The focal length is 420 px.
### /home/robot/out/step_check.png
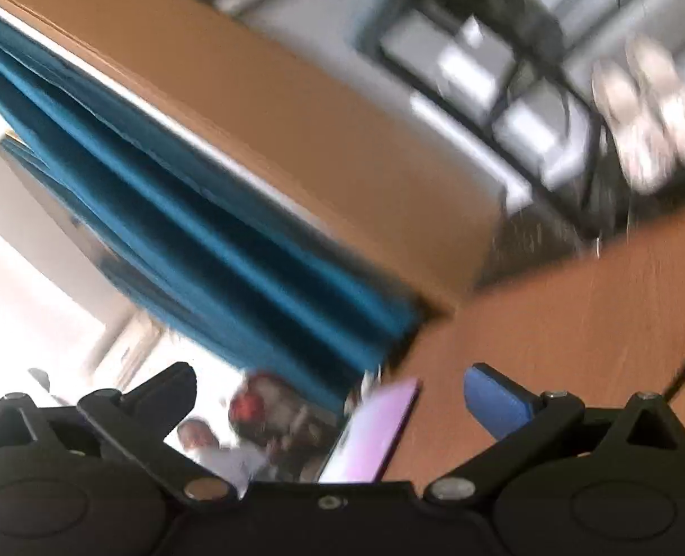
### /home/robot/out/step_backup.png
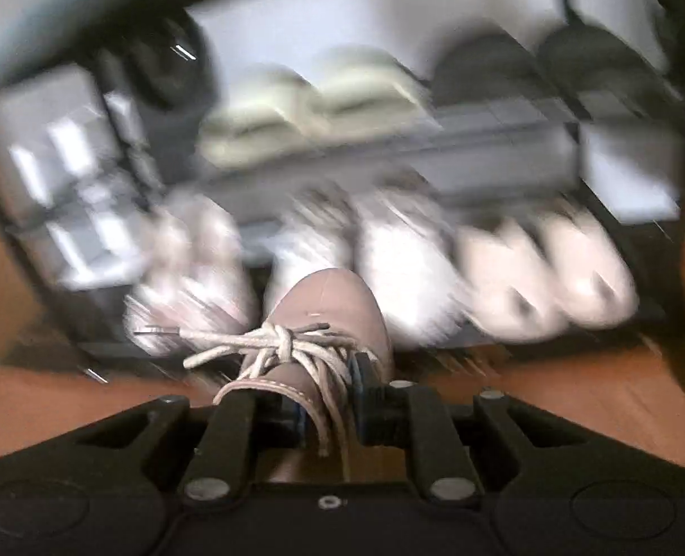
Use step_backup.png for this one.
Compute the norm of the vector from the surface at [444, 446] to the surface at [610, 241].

approximately 16.7 inches

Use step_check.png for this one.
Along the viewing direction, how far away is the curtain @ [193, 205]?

approximately 36.7 inches

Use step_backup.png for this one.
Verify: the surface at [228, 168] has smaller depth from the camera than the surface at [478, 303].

yes

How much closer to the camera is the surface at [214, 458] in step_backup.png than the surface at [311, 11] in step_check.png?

39.5 inches

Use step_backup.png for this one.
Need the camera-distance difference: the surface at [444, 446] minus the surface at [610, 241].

approximately -12.5 inches

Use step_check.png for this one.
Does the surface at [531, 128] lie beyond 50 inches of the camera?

no

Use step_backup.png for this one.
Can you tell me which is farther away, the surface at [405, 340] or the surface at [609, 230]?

the surface at [609, 230]

